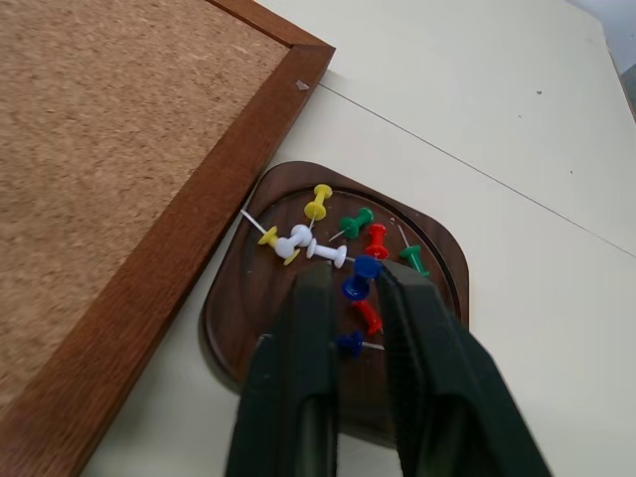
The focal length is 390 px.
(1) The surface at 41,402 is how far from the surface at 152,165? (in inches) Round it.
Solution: 3 inches
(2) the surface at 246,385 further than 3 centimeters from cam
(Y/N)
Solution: Y
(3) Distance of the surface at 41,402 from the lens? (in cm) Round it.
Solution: 8 centimeters
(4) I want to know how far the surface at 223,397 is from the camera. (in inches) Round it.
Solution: 4 inches
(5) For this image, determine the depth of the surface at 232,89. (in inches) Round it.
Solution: 6 inches
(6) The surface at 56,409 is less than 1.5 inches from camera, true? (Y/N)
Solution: N
